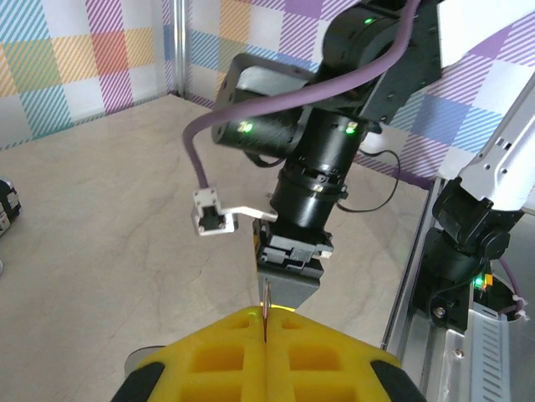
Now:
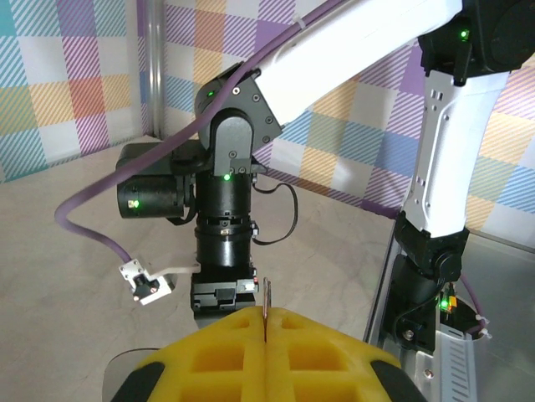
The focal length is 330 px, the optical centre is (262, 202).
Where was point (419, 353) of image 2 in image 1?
[449, 331]
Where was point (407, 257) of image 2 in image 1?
[443, 231]
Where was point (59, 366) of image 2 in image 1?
[88, 323]
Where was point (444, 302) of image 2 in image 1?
[479, 280]
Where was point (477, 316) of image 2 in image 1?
[514, 297]
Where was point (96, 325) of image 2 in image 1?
[122, 286]
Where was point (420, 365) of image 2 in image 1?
[450, 344]
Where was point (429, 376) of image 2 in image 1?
[459, 355]
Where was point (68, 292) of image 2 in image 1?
[95, 252]
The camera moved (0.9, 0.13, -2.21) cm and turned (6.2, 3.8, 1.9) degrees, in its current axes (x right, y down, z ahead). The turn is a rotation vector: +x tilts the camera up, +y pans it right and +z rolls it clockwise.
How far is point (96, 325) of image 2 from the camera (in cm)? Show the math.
In image 1: (122, 286)
Lens distortion: small
Corrected for the turn = (122, 286) rotated by (-6.2, -3.8, -1.9) degrees = (93, 334)
Disparity in y = 334 - 325 = 9 px, too small to triangulate
Depth ≈ 39.7 cm
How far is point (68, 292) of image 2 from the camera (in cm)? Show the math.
In image 1: (95, 252)
Lens distortion: small
Corrected for the turn = (95, 252) rotated by (-6.2, -3.8, -1.9) degrees = (64, 298)
Disparity in y = 298 - 292 = 6 px, too small to triangulate
Depth ≈ 43.3 cm
